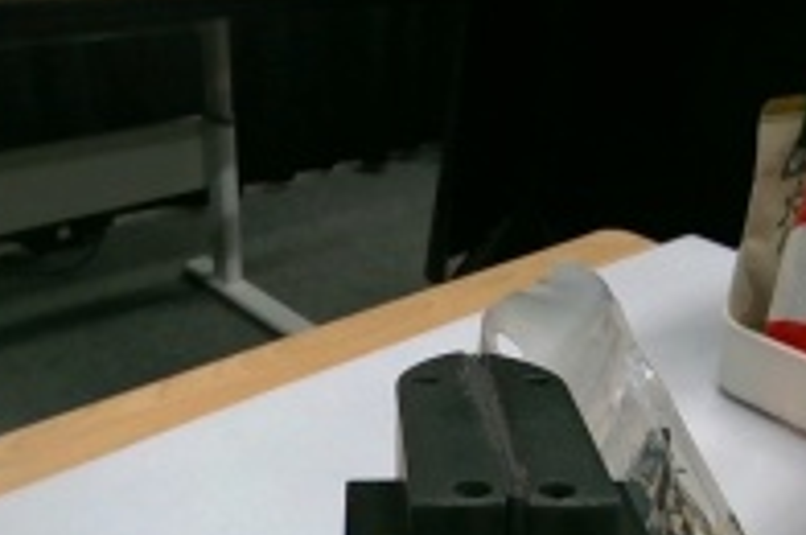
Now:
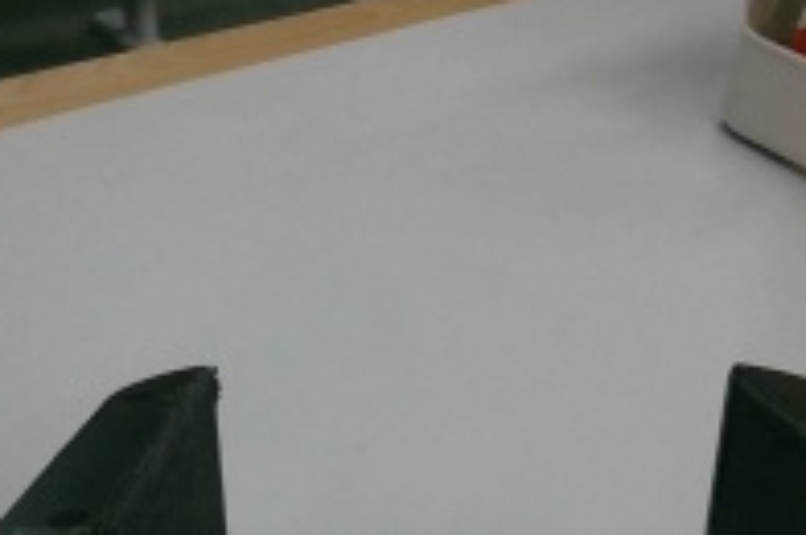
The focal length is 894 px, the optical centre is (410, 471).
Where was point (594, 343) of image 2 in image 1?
out of view
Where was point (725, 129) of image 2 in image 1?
[724, 392]
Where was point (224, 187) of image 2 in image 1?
[319, 473]
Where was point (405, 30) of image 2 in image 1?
[456, 324]
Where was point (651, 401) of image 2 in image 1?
out of view
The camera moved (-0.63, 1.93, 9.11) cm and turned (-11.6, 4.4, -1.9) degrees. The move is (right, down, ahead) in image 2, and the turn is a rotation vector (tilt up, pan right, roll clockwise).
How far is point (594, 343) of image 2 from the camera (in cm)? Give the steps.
Match in image 1: out of view, so can't triangulate
Depth ≈ 31.9 cm
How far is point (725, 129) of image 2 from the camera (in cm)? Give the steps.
Match in image 1: (724, 392)
Lens distortion: small
Without the rotation = (724, 392) rotated by (11.6, -4.4, 1.9) degrees = (664, 218)
Shift in y = 218 - 129 = 89 px
Pixels from centre = 218 - 471 = -253 px
Depth = (focal length · move down - pixels from centre · move ahead) / shift = (894 · 1.93 - (-253) · 9.11) / 89 = (1725.42 - (-2304.83)) / 89 = 4030.25 / 89 = 45.3 cm
